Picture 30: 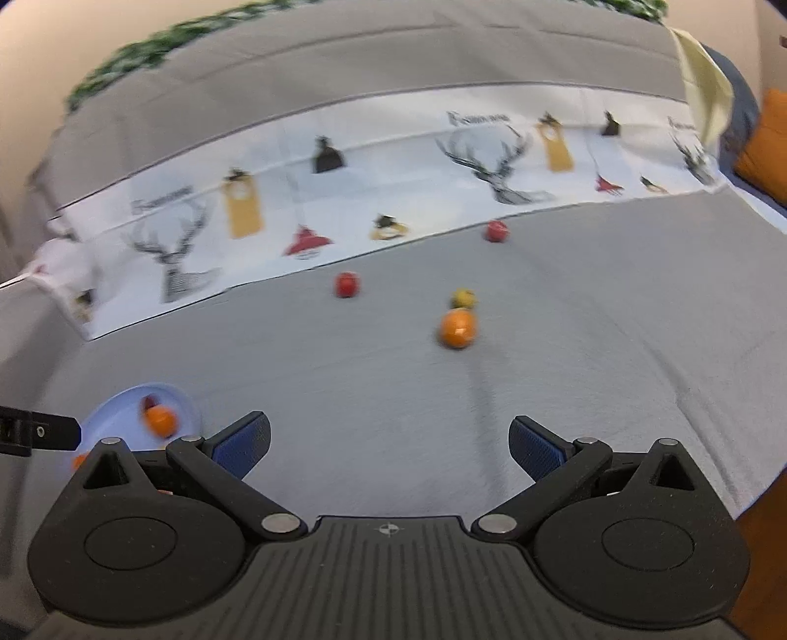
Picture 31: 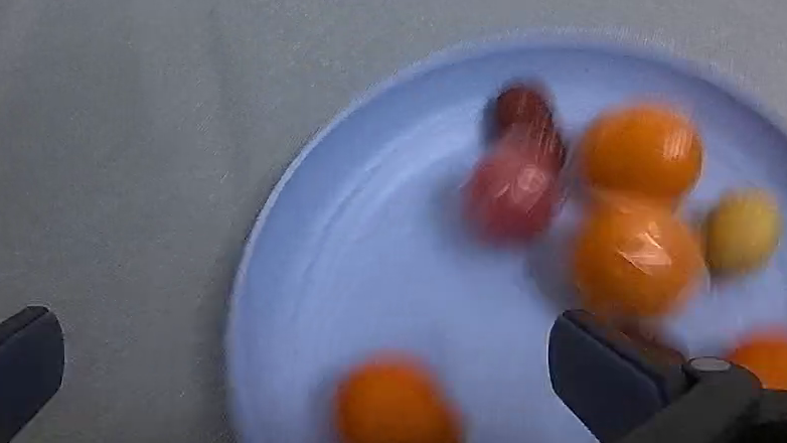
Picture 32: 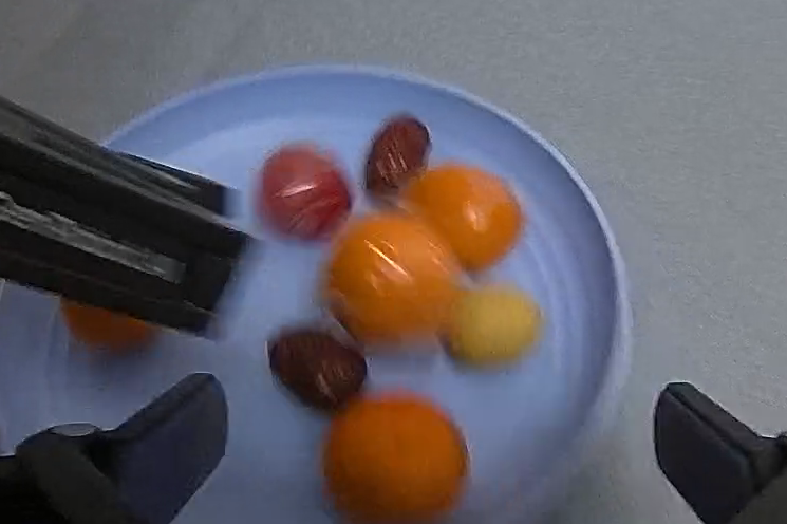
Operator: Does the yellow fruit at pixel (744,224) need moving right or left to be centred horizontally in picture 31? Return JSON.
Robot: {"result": "left"}
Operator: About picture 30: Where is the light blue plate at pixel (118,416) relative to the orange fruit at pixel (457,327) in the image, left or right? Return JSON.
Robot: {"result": "left"}
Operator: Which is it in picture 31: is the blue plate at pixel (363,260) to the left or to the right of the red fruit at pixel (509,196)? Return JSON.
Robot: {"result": "left"}
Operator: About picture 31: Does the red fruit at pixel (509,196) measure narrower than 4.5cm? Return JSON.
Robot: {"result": true}
